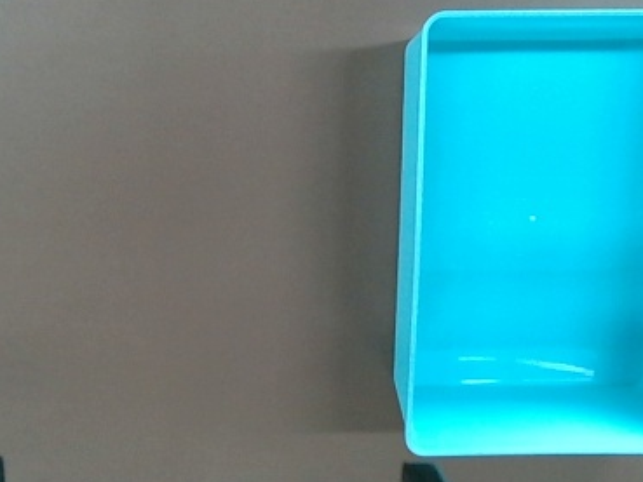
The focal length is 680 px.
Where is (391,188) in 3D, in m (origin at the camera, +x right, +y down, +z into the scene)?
(0.057, -0.044, 0.573)

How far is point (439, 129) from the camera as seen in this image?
1.852ft

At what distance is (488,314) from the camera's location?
60.6 centimetres

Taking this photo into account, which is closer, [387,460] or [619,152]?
[619,152]

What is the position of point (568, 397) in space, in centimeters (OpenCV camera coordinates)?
(21.4, 13.7, 61.2)

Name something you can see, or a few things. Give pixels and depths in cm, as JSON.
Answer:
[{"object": "turquoise bin", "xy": [412, 228], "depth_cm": 50.2}]

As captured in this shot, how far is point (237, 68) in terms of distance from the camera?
1.771ft

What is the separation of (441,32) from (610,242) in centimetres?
24.0

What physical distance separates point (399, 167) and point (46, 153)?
0.967 feet

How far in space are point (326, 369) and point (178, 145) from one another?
236 mm

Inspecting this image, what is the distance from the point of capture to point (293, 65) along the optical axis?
0.543 meters

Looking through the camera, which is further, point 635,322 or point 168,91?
point 635,322

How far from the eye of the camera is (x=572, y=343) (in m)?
0.619

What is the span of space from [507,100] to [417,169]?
13.4 centimetres

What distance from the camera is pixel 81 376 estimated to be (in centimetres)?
58.7

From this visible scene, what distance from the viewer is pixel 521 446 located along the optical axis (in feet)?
1.712

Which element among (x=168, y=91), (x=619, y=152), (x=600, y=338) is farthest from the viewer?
(x=600, y=338)

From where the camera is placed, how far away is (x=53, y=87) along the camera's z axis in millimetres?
530
